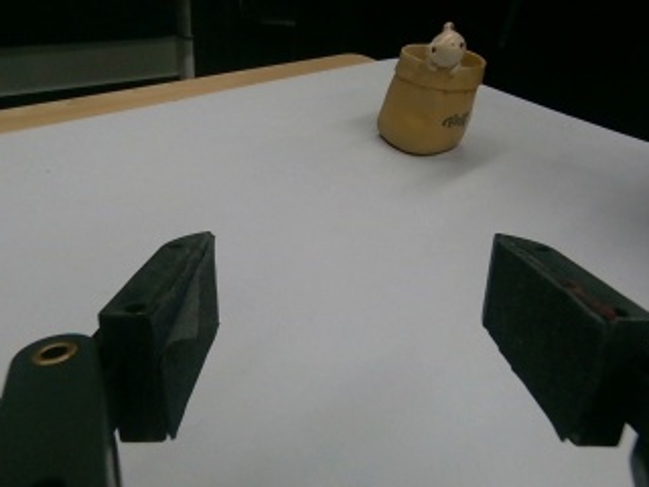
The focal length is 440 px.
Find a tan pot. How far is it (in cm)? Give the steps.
Location: (426, 112)
Edge pixels: (390, 85), (471, 112)
Size in the image = √((471 - 390)² + (112 - 85)²) = 85 px
True size ≈ 7.5 cm
Depth = focal length · true size / size in the image = 440 · 7.5 / 85 = 38.8 cm
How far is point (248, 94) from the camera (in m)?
0.472
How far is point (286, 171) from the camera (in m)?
0.346
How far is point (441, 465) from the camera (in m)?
0.173
